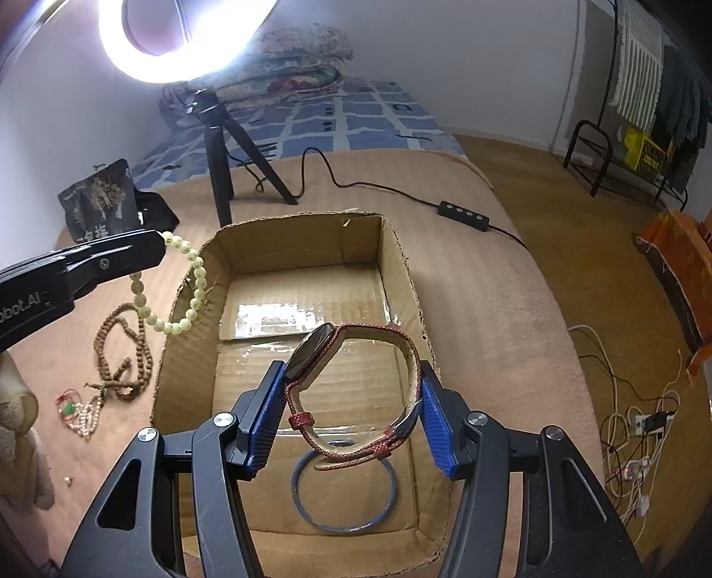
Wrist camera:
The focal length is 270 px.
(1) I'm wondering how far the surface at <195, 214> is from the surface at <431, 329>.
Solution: It's about 37.8 centimeters.
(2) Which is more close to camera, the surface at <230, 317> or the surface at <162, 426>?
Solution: The surface at <162, 426> is nearer.
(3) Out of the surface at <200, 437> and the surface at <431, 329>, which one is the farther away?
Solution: Probably the surface at <431, 329>.
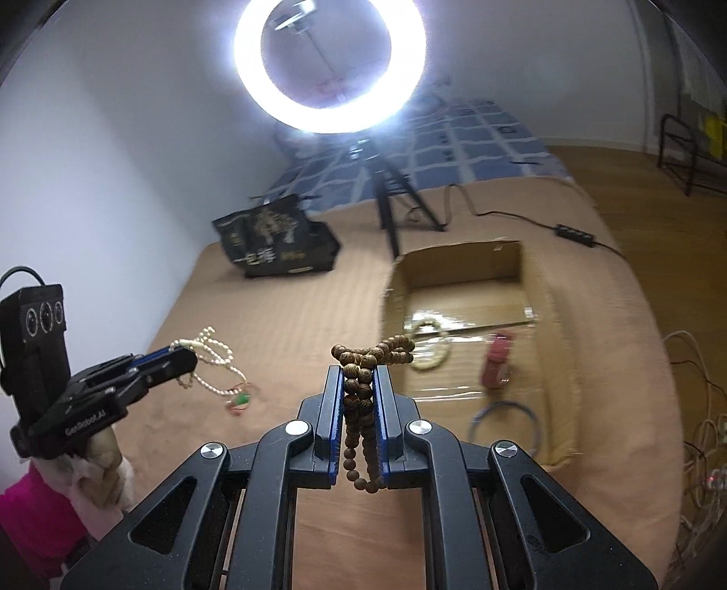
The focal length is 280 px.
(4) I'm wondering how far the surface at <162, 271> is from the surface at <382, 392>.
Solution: It's about 76.2 centimeters.
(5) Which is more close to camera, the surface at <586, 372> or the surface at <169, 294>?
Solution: The surface at <586, 372> is nearer.
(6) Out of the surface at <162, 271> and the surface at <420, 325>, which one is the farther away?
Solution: Probably the surface at <162, 271>.
